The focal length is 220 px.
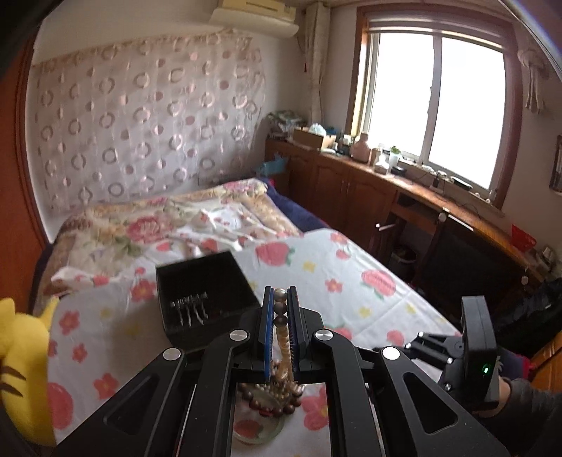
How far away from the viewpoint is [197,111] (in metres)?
1.603

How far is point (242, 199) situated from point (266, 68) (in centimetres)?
155.1

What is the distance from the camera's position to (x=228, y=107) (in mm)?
1724

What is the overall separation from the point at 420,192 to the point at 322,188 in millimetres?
809

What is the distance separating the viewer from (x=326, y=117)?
76.06 inches

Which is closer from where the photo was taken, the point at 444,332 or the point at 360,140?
the point at 444,332

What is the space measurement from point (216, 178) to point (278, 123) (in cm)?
84.4

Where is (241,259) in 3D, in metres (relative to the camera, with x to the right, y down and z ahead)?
(-0.076, 0.041, 0.420)

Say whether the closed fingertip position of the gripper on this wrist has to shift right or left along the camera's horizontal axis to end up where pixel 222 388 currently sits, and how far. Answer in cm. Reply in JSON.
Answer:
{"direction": "left", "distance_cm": 1.6}

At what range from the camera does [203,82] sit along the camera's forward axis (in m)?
1.464

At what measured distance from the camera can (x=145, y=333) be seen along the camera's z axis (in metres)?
0.252

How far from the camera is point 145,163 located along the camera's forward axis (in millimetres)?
1577

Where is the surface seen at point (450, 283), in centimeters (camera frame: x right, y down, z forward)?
(68.0, 17.6, 65.4)

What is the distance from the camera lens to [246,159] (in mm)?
2123

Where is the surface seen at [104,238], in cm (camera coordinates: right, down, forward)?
(-85.7, -0.3, 79.2)

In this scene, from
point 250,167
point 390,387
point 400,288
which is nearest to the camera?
point 390,387

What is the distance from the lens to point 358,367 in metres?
0.061

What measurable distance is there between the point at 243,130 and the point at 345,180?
1149 mm

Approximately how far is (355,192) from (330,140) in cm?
58.8

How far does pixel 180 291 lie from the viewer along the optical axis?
321mm

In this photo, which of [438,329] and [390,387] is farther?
[438,329]

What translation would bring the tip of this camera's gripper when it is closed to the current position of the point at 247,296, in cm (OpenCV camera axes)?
(-4.7, 4.6, 16.6)

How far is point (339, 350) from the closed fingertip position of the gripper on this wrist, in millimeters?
65

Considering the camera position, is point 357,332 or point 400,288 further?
point 400,288

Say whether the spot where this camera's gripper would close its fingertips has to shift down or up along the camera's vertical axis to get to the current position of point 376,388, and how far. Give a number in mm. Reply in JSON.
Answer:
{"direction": "down", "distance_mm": 18}

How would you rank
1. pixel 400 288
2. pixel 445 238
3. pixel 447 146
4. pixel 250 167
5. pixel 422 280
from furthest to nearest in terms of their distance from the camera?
pixel 250 167 > pixel 447 146 > pixel 422 280 > pixel 445 238 > pixel 400 288

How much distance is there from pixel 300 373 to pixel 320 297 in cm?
30.3
